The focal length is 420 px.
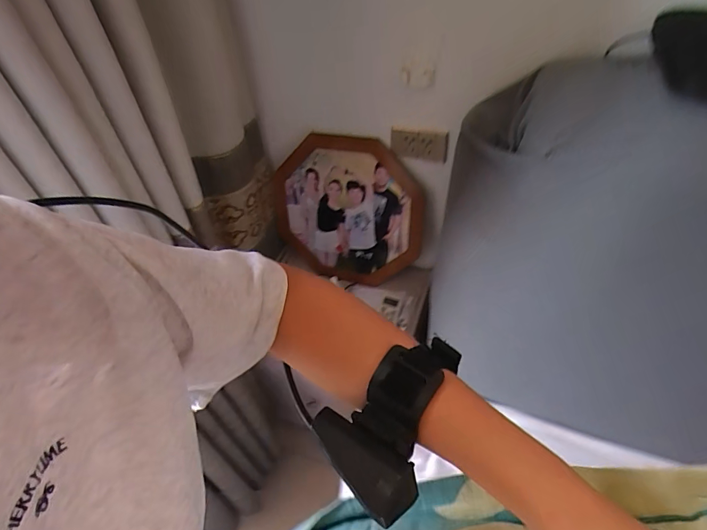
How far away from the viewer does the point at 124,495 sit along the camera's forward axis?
0.721 ft

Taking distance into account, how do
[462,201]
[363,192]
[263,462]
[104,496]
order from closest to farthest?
[104,496]
[462,201]
[363,192]
[263,462]

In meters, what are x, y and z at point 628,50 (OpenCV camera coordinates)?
(0.335, -0.261, 0.506)

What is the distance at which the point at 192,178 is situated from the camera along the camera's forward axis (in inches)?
27.45

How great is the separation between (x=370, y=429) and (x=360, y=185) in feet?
2.46

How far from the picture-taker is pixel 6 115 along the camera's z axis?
401 mm

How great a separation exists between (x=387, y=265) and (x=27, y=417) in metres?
0.89

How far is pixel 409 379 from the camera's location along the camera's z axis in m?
0.24

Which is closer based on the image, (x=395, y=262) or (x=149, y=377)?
(x=149, y=377)

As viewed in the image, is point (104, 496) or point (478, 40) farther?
point (478, 40)

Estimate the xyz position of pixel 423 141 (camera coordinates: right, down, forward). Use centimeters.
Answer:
(13.7, -24.3, 81.5)

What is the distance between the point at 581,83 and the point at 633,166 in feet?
0.40

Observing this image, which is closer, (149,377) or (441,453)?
(149,377)

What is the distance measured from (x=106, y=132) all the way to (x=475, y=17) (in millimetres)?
554

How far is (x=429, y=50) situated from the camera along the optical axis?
0.63m

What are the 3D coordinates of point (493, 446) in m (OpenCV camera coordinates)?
(0.073, 0.095, 0.218)

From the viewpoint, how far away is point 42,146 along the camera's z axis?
436 millimetres

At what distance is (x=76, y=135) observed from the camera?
0.47m

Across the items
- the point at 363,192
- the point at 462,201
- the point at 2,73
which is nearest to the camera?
the point at 2,73

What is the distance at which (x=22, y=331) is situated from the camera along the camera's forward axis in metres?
0.18

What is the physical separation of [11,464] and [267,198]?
927 mm

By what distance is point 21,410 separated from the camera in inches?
6.74

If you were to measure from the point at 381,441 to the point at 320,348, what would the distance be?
0.07 metres
